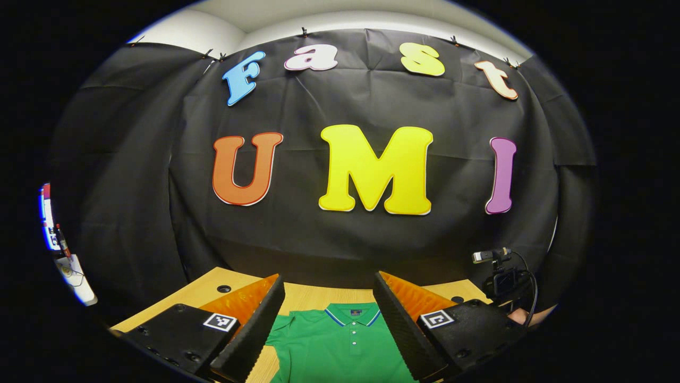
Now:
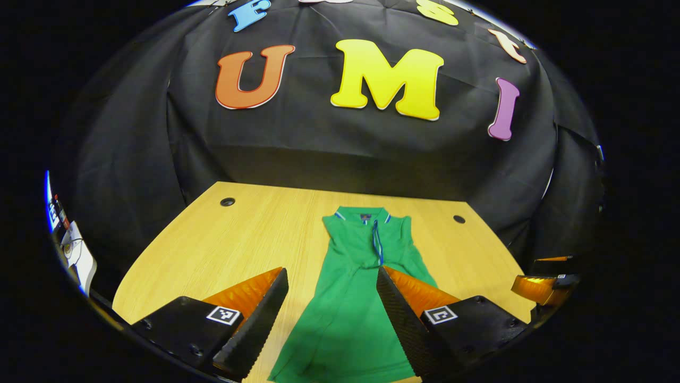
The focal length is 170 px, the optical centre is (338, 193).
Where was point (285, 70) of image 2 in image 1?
[274, 165]
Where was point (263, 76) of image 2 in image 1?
[254, 171]
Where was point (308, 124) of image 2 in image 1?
[298, 227]
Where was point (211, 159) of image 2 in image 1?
[211, 248]
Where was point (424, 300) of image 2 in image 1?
on the gripper
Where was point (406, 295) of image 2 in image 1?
on the gripper
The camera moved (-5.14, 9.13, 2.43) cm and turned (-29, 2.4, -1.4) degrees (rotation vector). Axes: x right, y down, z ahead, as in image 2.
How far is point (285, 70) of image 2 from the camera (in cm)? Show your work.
Same point in image 1: (274, 165)
Lens distortion: too large to triangulate
Depth by eye: about 35.0 cm
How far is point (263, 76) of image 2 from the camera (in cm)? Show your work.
Same point in image 1: (254, 171)
Lens distortion: too large to triangulate
Depth by eye: about 35.7 cm
